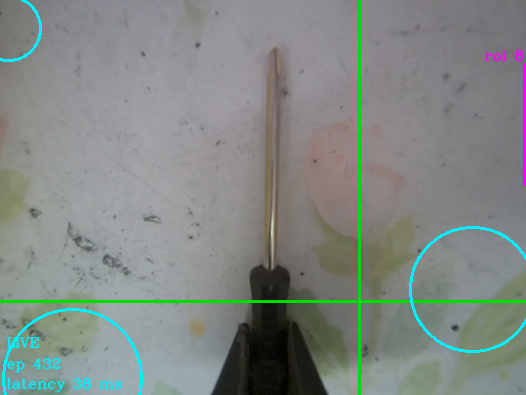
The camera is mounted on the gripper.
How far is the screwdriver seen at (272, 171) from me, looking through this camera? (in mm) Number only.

80

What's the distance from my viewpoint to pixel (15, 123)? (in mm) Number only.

87

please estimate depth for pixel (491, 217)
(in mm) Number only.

79

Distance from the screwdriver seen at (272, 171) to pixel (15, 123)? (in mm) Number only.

98

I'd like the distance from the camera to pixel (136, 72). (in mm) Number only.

81

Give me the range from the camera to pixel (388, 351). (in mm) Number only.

90

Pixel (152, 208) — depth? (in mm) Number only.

88

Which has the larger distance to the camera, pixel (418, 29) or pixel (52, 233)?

pixel (52, 233)

